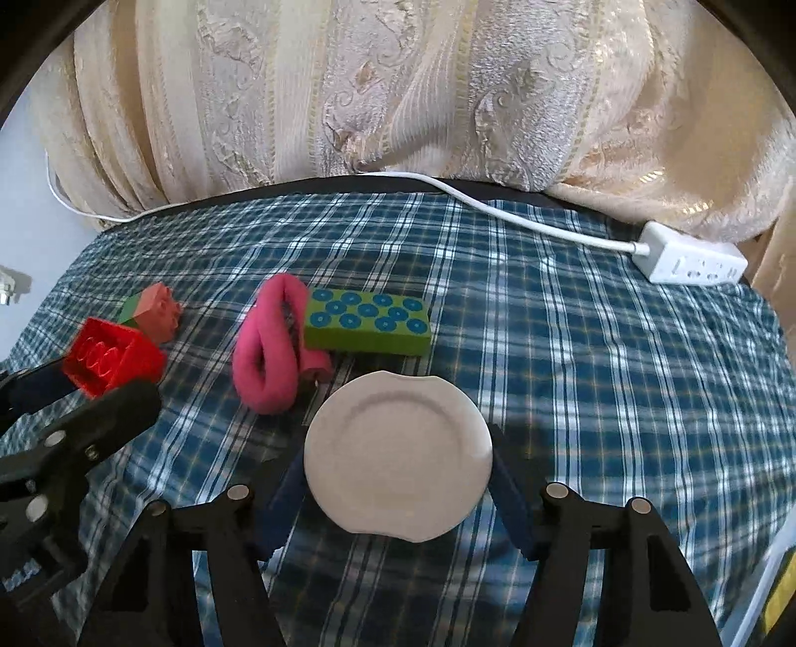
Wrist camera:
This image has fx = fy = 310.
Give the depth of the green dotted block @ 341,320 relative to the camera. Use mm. 138 millimetres
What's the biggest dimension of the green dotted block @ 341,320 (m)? 0.059 metres
